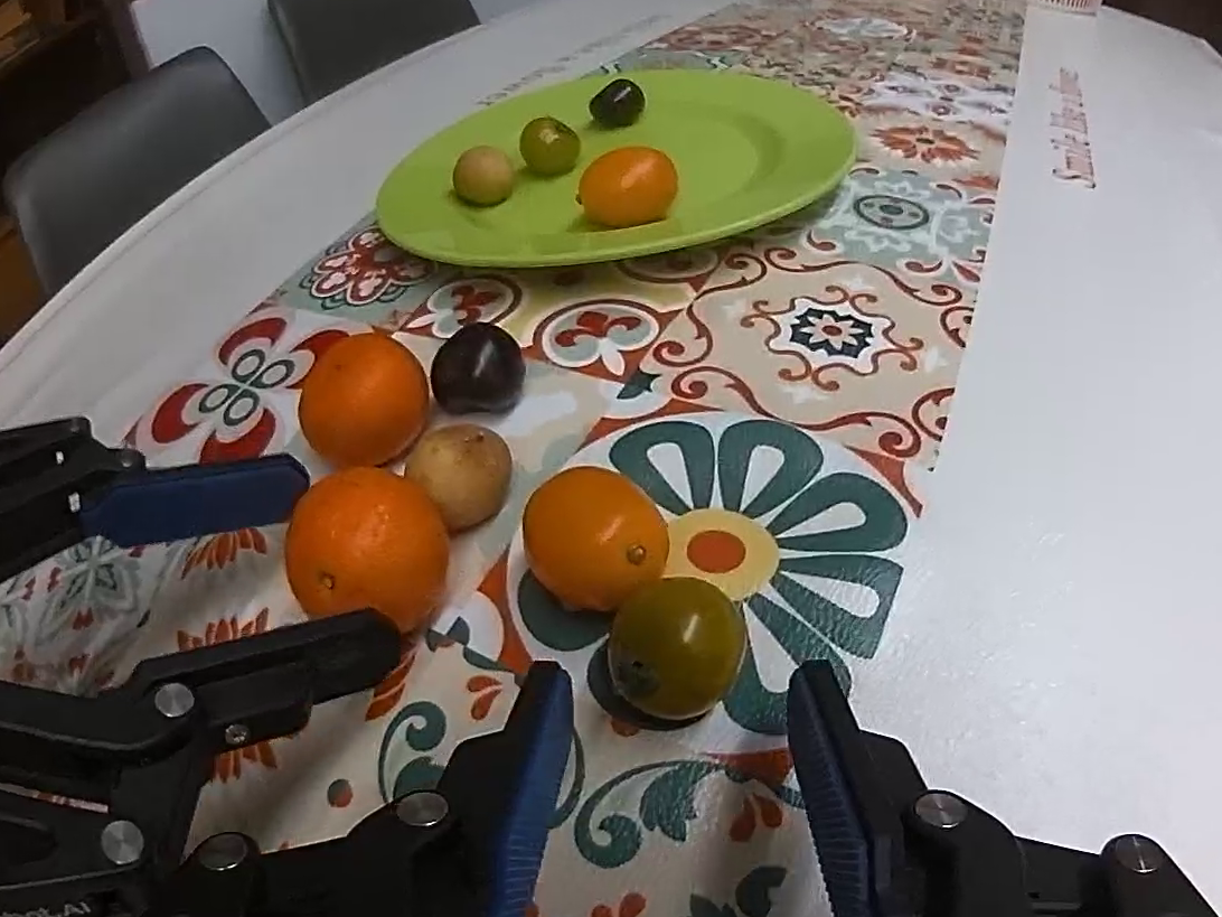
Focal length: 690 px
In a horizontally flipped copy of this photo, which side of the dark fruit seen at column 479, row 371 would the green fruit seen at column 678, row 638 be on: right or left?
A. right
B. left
B
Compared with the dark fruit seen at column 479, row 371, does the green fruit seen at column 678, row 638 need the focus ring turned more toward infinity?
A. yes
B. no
B
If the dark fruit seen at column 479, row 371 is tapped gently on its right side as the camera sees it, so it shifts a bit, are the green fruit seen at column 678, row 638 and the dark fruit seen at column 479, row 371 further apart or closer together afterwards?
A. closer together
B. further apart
B
